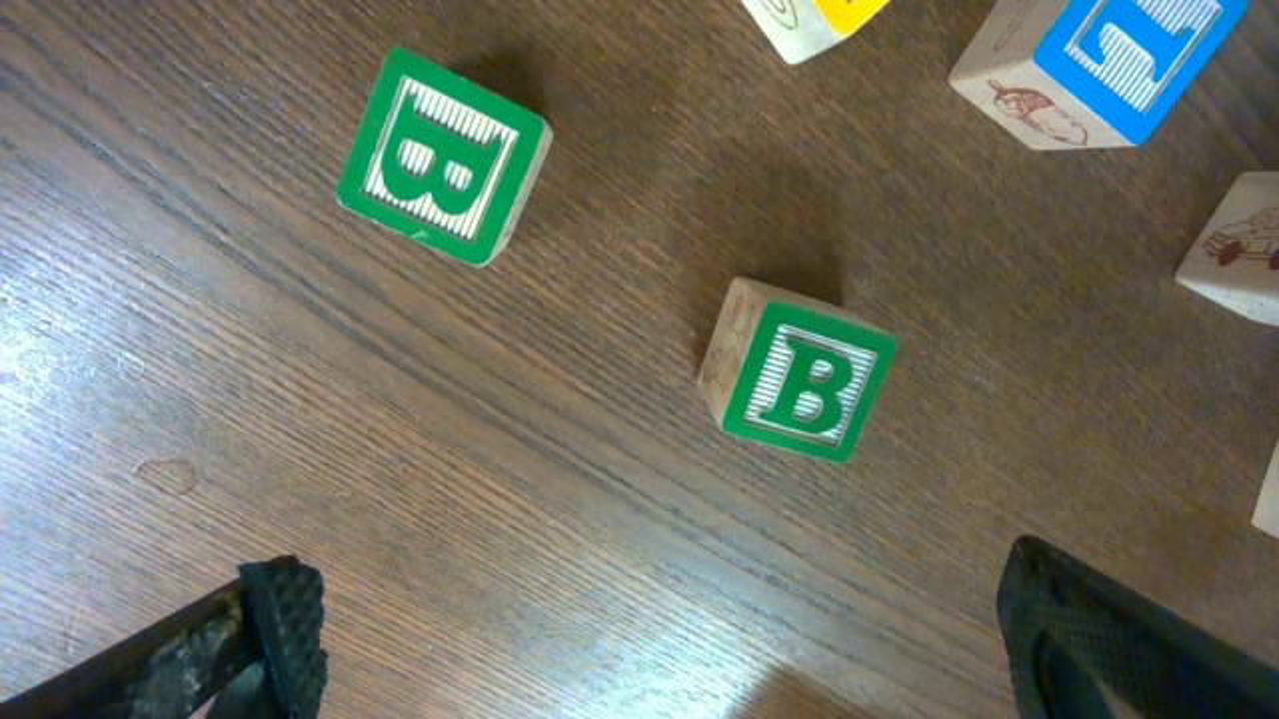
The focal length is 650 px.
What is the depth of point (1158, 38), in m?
0.12
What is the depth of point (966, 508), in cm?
18.1
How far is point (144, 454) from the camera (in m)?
0.16
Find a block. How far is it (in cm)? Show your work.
Location: (450, 148)
Edge pixels: (361, 122), (524, 199)
Apparent size = √((524 − 361)² + (199 − 122)²) = 180 px
Physical size ≈ 3.1 cm
Distance from the camera = focal length × physical size / apparent size = 650 × 3.1 / 180 = 11.2 cm
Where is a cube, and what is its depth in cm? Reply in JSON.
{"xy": [1076, 68], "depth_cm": 12.1}
